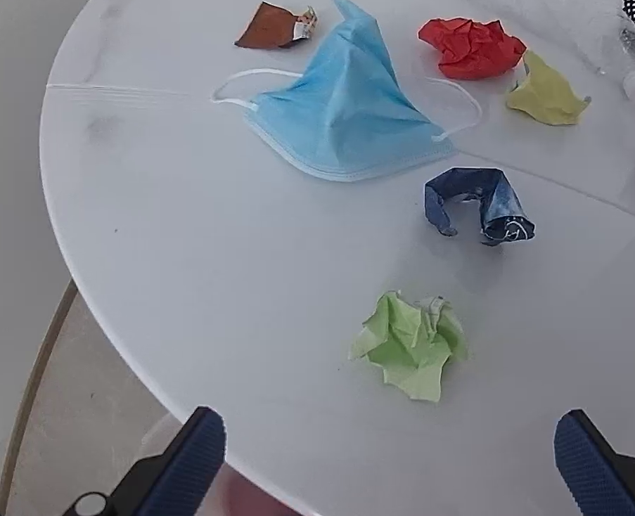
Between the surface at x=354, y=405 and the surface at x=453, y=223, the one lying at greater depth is the surface at x=453, y=223.
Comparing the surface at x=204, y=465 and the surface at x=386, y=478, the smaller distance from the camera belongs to the surface at x=204, y=465.
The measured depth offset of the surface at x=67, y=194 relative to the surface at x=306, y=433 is 74 mm.
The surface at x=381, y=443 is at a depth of 177 mm.
